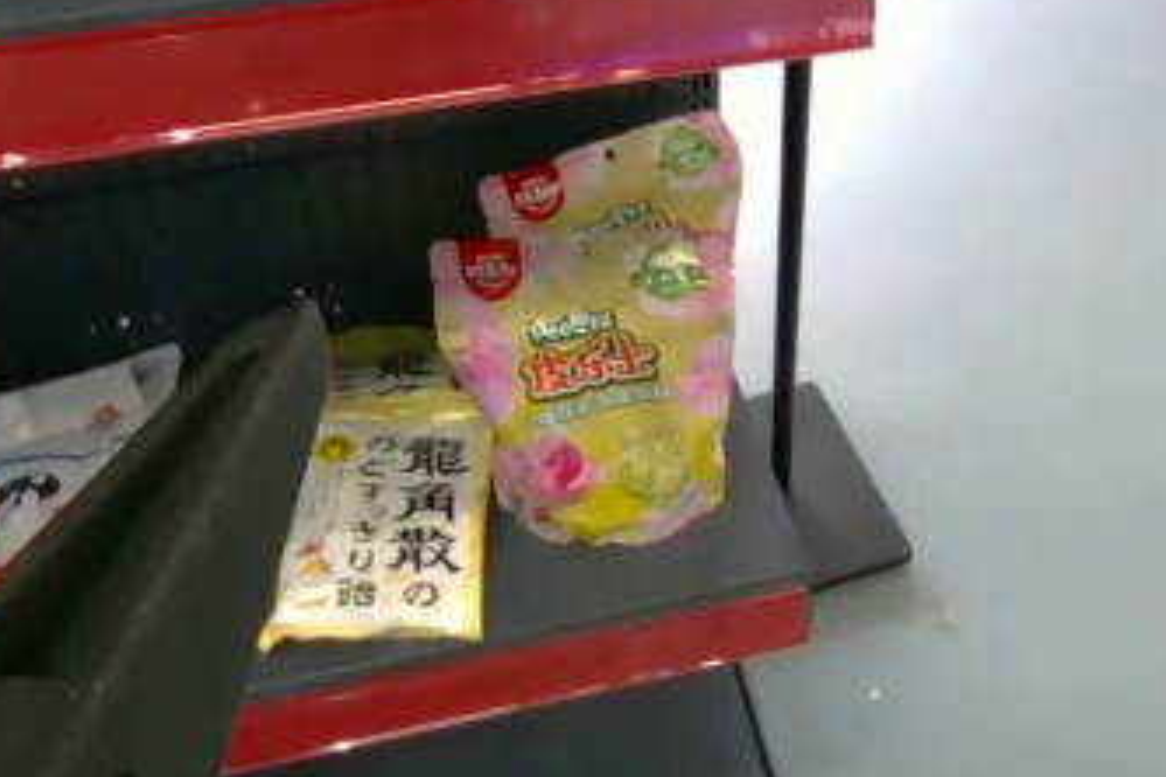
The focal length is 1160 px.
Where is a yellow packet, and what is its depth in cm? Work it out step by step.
Pixel: (583, 316)
Edge pixels: (467, 388), (730, 388)
Size in pixels = 730 - 467 = 263 px
Real size ≈ 15.6 cm
Distance = focal length * real size / size in pixels = 1160 * 15.6 / 263 = 68.8 cm
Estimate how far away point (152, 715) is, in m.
0.084
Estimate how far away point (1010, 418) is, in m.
1.571
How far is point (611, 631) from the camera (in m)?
0.705
